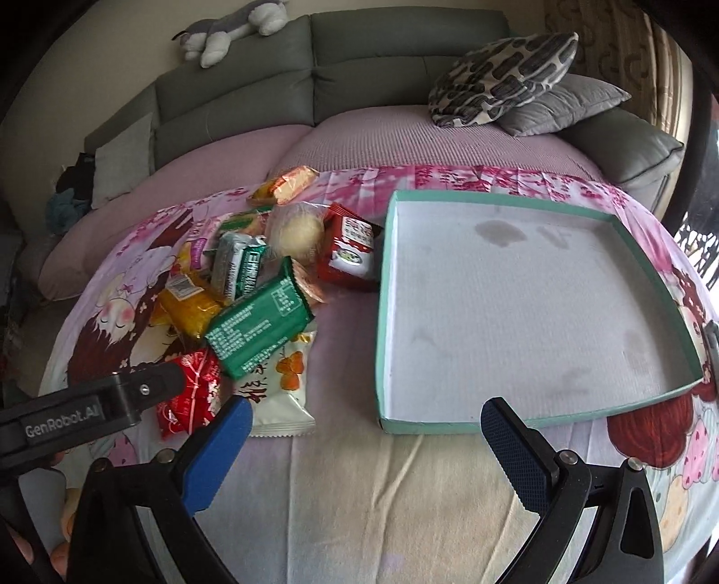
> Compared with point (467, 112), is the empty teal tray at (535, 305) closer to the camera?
yes
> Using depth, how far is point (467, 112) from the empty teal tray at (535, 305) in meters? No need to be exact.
roughly 0.49 m
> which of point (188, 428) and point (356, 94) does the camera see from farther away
point (356, 94)
